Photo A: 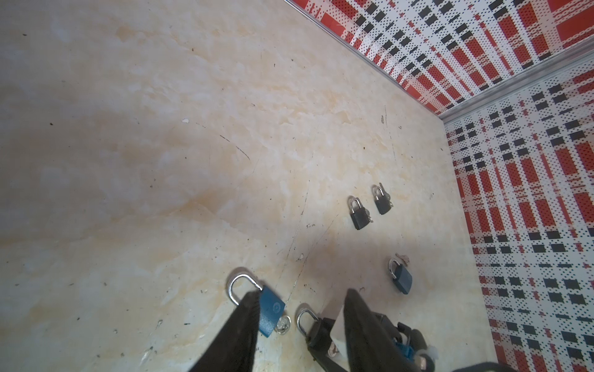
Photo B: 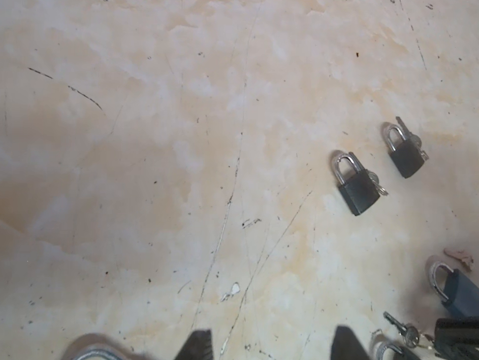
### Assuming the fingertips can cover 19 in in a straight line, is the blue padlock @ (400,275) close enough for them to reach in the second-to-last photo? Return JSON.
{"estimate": true}

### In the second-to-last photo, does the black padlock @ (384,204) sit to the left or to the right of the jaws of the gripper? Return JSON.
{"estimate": "right"}

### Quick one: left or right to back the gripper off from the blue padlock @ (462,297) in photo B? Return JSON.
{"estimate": "left"}

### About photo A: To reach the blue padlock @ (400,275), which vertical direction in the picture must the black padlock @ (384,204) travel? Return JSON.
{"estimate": "down"}

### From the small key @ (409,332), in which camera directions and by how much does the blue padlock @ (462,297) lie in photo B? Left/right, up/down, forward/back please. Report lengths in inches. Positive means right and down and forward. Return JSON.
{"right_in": 2.3, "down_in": -0.7, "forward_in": 0.9}

